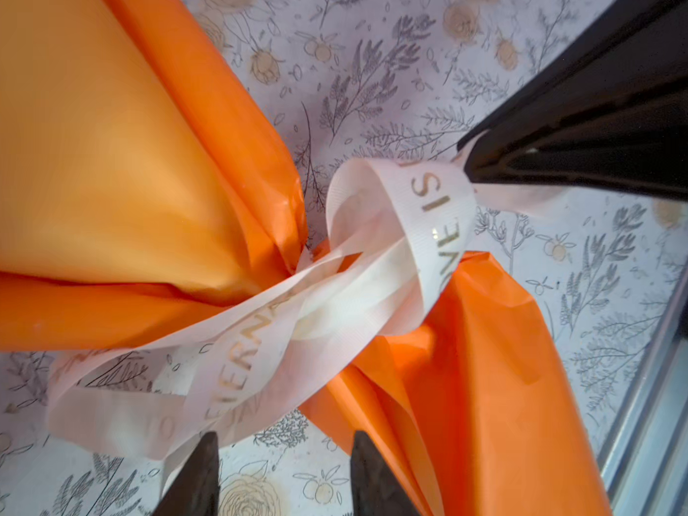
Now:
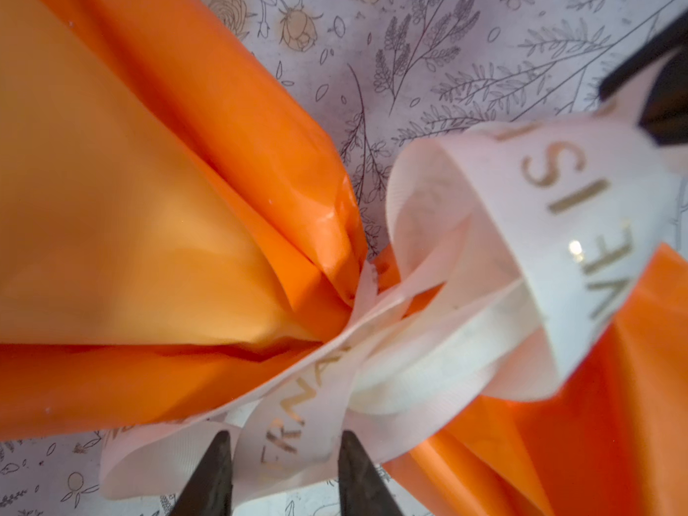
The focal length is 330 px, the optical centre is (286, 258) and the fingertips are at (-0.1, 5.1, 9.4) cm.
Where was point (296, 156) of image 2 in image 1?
[264, 156]
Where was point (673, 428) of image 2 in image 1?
[488, 370]
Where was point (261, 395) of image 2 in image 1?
[223, 327]
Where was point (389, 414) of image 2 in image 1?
[323, 336]
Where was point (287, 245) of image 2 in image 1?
[253, 218]
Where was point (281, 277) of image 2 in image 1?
[247, 239]
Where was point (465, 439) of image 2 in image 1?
[366, 369]
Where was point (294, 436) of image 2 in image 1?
[251, 354]
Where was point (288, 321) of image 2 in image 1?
[245, 277]
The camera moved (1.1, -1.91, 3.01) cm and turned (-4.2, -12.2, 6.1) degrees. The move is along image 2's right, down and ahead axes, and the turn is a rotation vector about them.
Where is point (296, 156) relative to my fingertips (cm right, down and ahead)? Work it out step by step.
Match in image 1: (264, 156)
Lens distortion: small, but non-square pixels can throw off triangulation
Depth ≈ 9.0 cm
Right of the camera ≈ 0.3 cm
Down from the camera ≈ -2.6 cm
Offset = (right, down, depth) - fingertips = (0.3, -2.6, 9.0) - (-0.1, 5.1, 9.4) = (0.4, -7.7, -0.4) cm
Between the fingers? no
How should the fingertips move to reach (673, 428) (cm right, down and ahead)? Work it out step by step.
Match in image 1: (488, 370)
Lens distortion: small
With the camera's turn undone = (488, 370) rotated by (4.2, 12.2, -6.1) degrees = (607, 332)
Shift in y = 332 - 428 = -96 px
Pixels from centre = 332 - 258 = 74 px
Depth = (focal length × move down - pixels from centre × move ahead) / shift = (330 × (-1.91) - 74 × 3.01) / (-96) = (-630.3 - 222.74) / (-96) = -853.04 / (-96) = 8.9 cm
Right of the camera ≈ 10.5 cm
Down from the camera ≈ 4.3 cm
Offset = (right, down, depth) - fingertips = (10.5, 4.3, 8.9) - (-0.1, 5.1, 9.4) = (10.6, -0.8, -0.5) cm
Between the fingers? no
